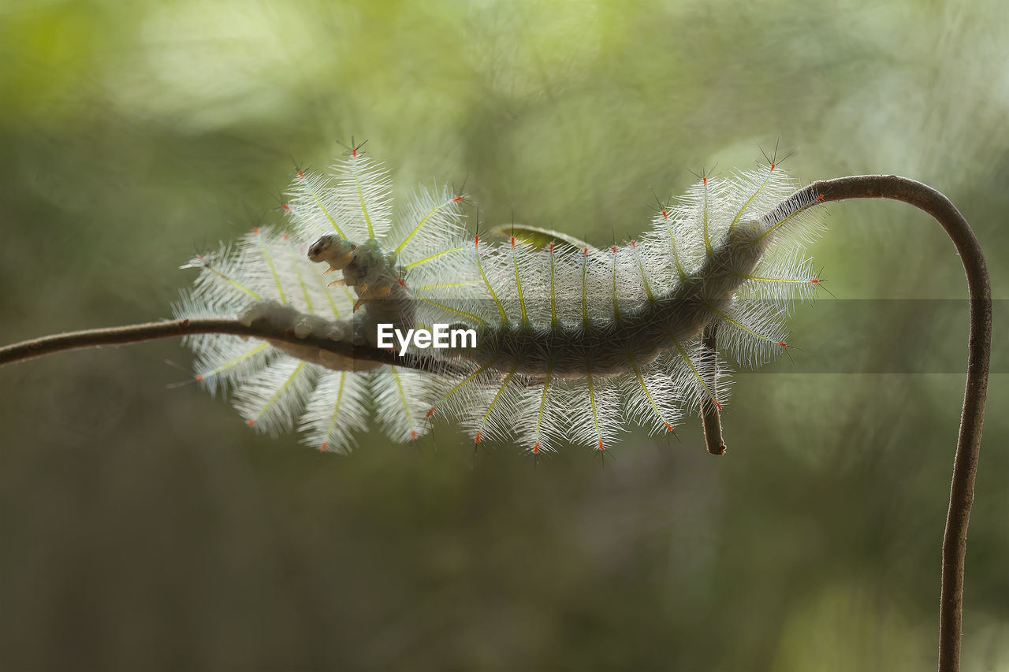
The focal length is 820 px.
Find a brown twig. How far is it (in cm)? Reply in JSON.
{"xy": [709, 402], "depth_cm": 6.8}
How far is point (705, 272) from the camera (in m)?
0.065
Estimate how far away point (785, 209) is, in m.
0.064
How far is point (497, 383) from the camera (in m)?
0.069
